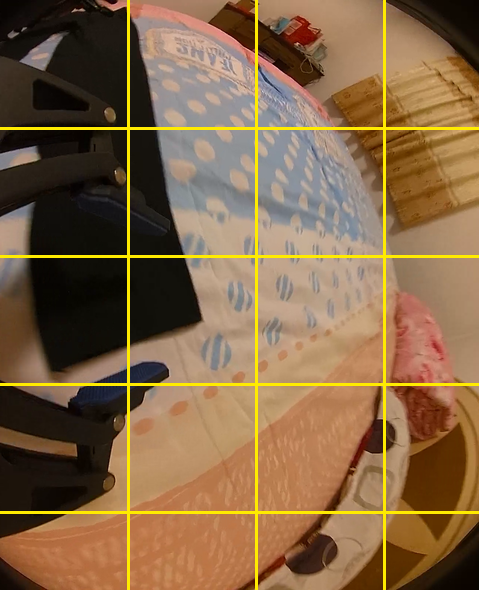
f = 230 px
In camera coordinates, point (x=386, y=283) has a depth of 0.638 metres.
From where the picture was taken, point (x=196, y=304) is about 0.178 metres away.
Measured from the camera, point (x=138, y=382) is 0.086 metres away.
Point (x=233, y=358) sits 0.194 metres from the camera.
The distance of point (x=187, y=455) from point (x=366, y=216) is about 0.872 metres.
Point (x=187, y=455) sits 0.144 metres from the camera.
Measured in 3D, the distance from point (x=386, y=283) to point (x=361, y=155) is 1.632 metres.
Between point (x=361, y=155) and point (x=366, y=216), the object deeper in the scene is point (x=361, y=155).
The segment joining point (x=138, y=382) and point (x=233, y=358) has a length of 0.118 metres.
